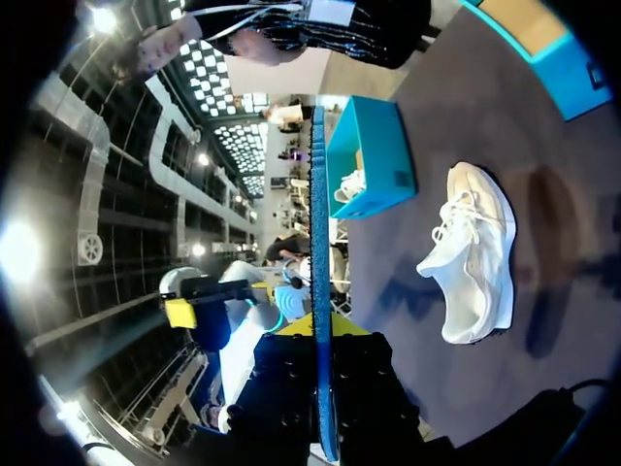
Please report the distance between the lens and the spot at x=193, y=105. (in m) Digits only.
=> 4.85
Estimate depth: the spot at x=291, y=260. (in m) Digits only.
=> 3.14
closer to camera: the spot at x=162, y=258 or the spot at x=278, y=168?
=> spot at x=162, y=258
